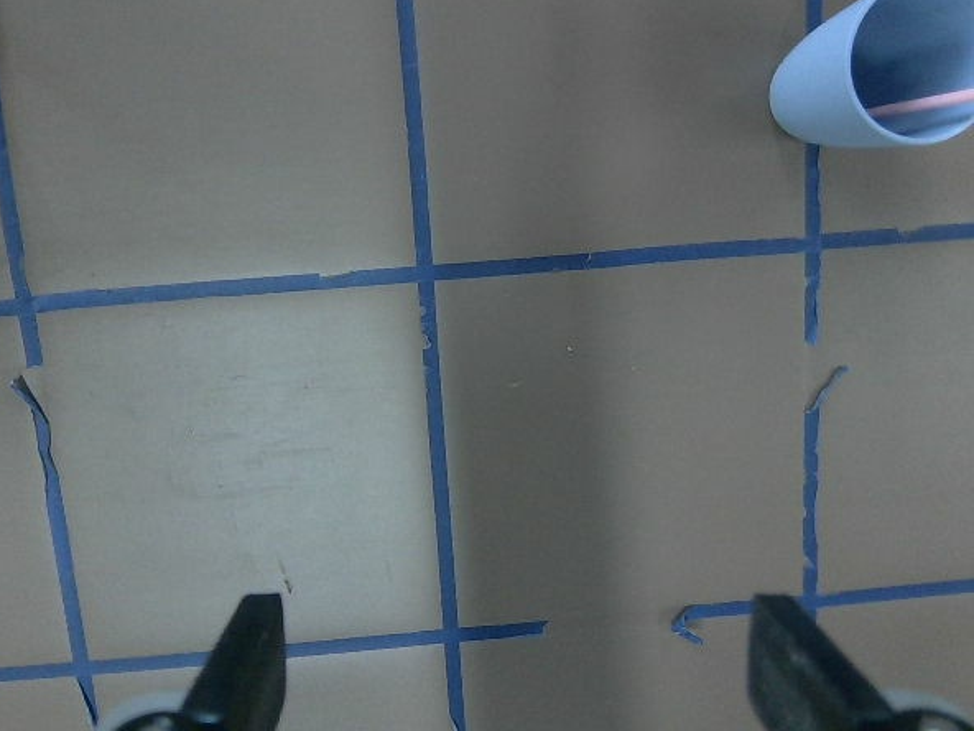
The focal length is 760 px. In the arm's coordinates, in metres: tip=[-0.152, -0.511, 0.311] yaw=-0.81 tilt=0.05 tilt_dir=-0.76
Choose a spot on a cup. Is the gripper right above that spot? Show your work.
Cup: at (899, 46)
Where the gripper would land: (450, 375)
Gap right in the image ≈ 0.246 m
Gap up in the image ≈ 0.181 m
Image right, in the arm's axes = (cos(yaw), sin(yaw)) = (cos(-0.81), sin(-0.81)) = (0.689, -0.724)
Image up, in the arm's axes = (-sin(yaw), cos(yaw)) = (0.724, 0.689)
Move = gap right × image right + gap up × image up = 0.246 × (0.689, -0.724) + 0.181 × (0.724, 0.689) = (0.301, -0.053) m
Goal = tip + move = (-0.152, -0.511) + (0.301, -0.053) = (0.149, -0.564) m
Distance to move = √(0.301² + (-0.053)²) = 0.306 m
Lined up (within 0.02 m)? 0.306 ≥ 0.02, so no
